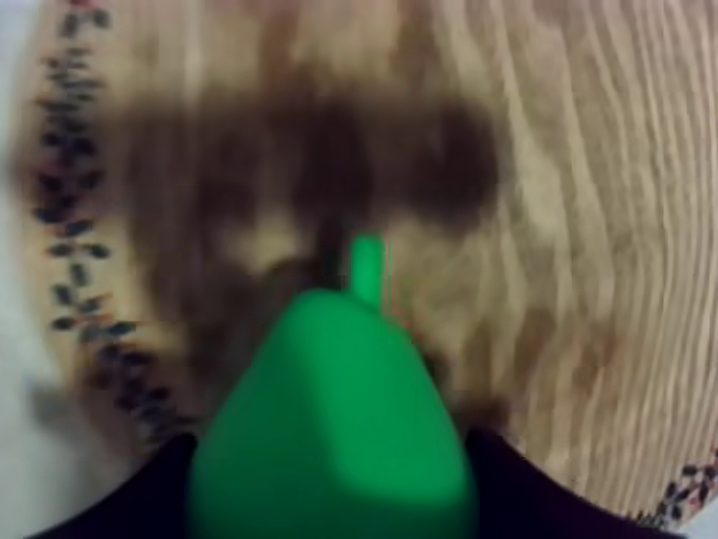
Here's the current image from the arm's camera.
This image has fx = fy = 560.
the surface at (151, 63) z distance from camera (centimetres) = 16.1
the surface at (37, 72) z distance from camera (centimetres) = 16.0
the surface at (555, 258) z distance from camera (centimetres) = 17.7
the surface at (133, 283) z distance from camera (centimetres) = 17.6
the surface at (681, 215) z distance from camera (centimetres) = 17.2
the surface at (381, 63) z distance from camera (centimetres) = 16.4
